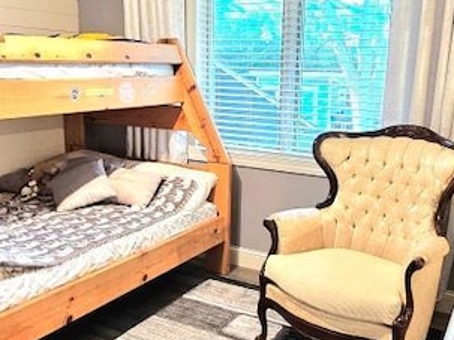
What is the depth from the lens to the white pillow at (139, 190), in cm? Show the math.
Opposite edges: (108, 180), (163, 180)
Actual size across the view ≈ 35.8 cm
Size in the image = 163 − 108 = 55 px
Focal length ≈ 520 px
Depth = focal length × actual size ÷ size in the image = 520 × 35.8 ÷ 55 = 338.5 cm
